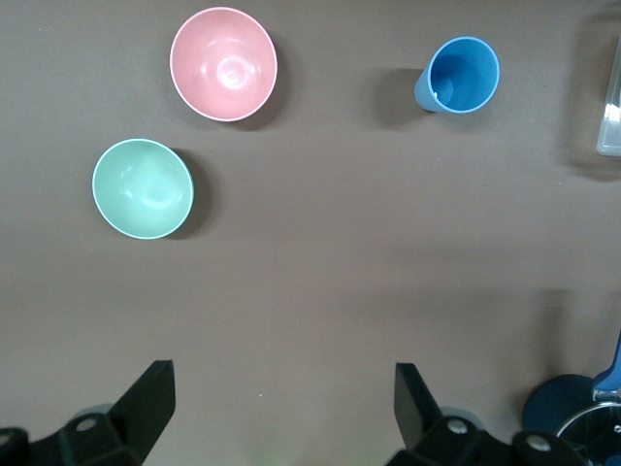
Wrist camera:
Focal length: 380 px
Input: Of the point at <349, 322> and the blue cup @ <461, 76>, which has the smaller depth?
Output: the blue cup @ <461, 76>
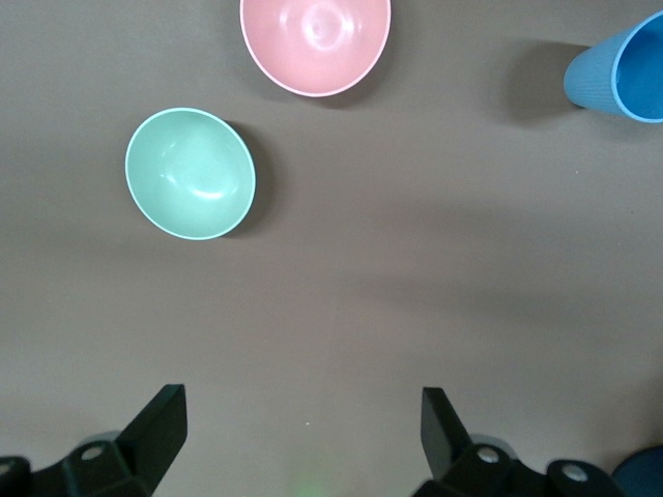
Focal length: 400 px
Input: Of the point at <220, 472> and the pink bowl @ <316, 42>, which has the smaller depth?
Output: the pink bowl @ <316, 42>
